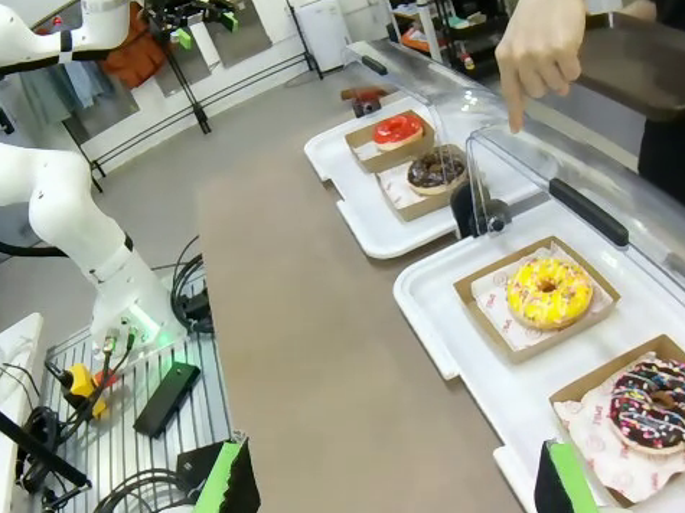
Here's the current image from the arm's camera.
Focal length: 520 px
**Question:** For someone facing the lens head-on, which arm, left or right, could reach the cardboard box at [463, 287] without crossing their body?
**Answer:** Left.

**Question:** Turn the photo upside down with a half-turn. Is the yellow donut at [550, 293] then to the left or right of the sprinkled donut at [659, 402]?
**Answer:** Right.

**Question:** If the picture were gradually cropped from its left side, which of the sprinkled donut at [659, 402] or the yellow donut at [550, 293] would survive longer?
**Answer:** The sprinkled donut.

